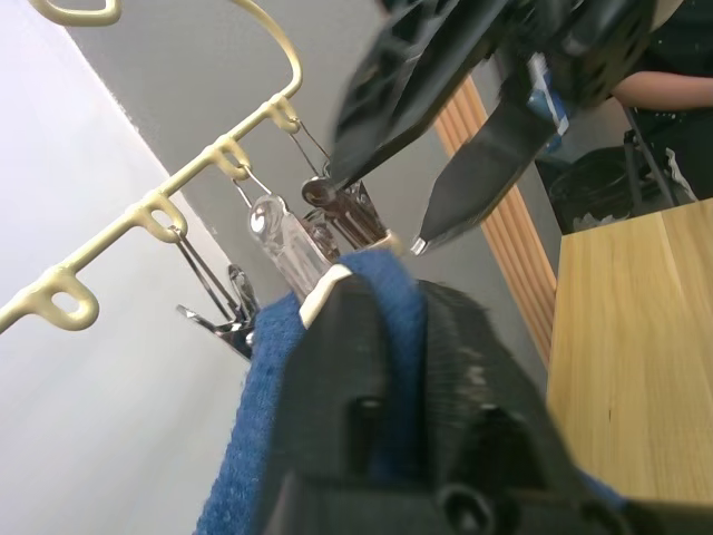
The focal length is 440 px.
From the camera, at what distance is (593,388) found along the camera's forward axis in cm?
33.8

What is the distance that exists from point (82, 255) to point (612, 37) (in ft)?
0.58

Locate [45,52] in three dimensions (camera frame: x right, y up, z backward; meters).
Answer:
(-0.487, 0.334, -0.671)

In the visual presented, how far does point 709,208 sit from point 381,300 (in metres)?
0.47

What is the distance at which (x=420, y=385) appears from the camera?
0.07 metres

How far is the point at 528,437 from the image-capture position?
0.06 m

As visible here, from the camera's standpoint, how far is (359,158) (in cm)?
12.6

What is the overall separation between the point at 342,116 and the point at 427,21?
35 mm

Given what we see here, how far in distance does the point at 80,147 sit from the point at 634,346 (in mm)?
793

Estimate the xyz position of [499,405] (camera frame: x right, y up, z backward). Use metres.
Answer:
(0.021, -0.020, -0.063)

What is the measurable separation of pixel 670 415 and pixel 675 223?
0.22 m

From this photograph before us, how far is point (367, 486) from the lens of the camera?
53 mm

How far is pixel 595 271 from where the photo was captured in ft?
1.45

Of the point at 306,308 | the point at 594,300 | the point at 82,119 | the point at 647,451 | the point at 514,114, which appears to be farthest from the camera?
the point at 82,119

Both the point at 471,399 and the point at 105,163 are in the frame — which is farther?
the point at 105,163

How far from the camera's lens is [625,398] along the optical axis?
31.6 centimetres

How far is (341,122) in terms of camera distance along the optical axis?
0.13 metres

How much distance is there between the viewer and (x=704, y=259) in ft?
1.21

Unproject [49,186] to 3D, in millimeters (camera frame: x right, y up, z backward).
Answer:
(-464, 121, -648)

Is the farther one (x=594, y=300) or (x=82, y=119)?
(x=82, y=119)

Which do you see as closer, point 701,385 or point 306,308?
point 306,308

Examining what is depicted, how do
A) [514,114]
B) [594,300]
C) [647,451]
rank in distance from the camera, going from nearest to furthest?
[514,114] → [647,451] → [594,300]

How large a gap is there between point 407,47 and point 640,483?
0.958 feet
